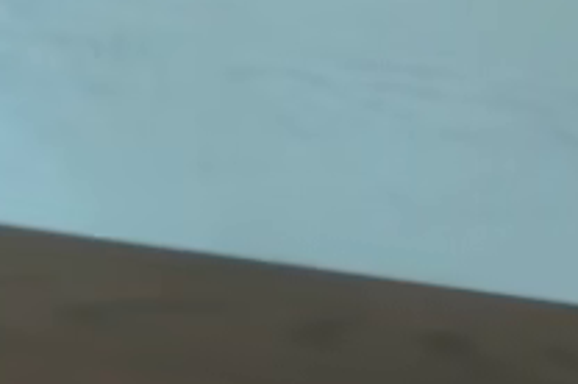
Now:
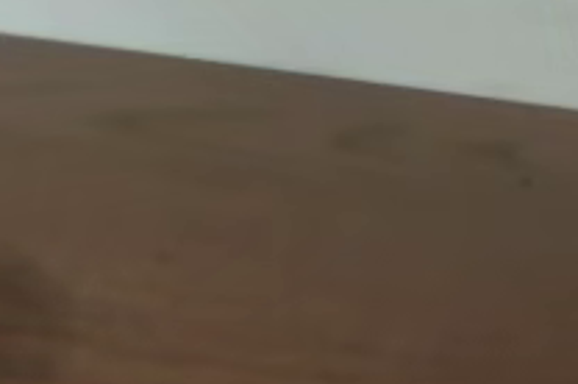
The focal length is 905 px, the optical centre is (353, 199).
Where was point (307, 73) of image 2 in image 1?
[266, 261]
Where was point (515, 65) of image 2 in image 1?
[462, 255]
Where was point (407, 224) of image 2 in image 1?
out of view
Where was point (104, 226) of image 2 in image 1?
out of view
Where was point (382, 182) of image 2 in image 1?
[334, 375]
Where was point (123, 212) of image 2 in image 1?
out of view
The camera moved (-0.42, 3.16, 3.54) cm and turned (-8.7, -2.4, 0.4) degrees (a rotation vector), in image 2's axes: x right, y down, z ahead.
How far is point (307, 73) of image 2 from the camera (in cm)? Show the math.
Match in image 1: (266, 261)
Lens distortion: small
With the camera's turn undone = (266, 261) rotated by (8.7, 2.4, -0.4) degrees = (304, 124)
Parallax in y = 124 - 73 = 51 px
Pixels from centre = 124 - 199 = -75 px
Depth = (focal length × move down - pixels from centre × move ahead) / parallax = (905 × 3.16 - (-75) × 3.54) / 51 = (2859.8 - (-265.5)) / 51 = 3125.3 / 51 = 61.3 cm
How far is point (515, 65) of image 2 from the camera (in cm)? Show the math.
Match in image 1: (462, 255)
Lens distortion: small
With the camera's turn undone = (462, 255) rotated by (8.7, 2.4, -0.4) degrees = (501, 116)
Parallax in y = 116 - 65 = 51 px
Pixels from centre = 116 - 199 = -83 px
Depth = (focal length × move down - pixels from centre × move ahead) / parallax = (905 × 3.16 - (-83) × 3.54) / 51 = (2859.8 - (-293.82)) / 51 = 3153.62 / 51 = 61.8 cm
